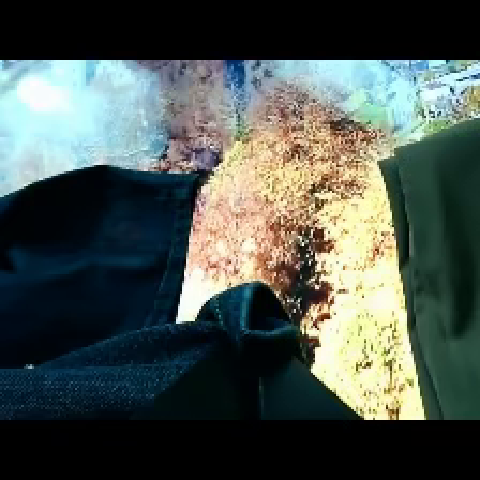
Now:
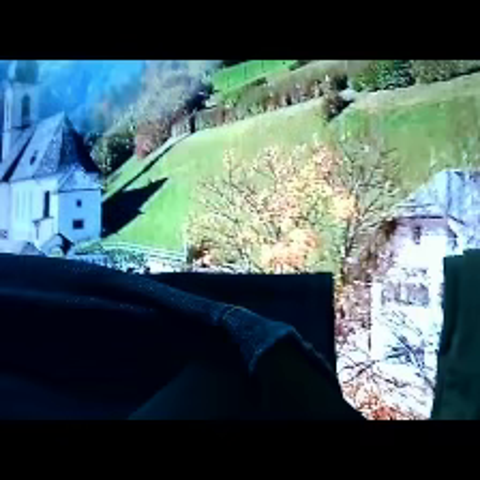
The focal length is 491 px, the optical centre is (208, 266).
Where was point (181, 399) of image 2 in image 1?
on the gripper
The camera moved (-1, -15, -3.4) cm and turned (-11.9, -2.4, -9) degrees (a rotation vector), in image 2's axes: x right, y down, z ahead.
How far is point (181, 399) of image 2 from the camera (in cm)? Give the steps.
Match in image 1: it moves with the camera, so can't triangulate
Depth ≈ 11.1 cm
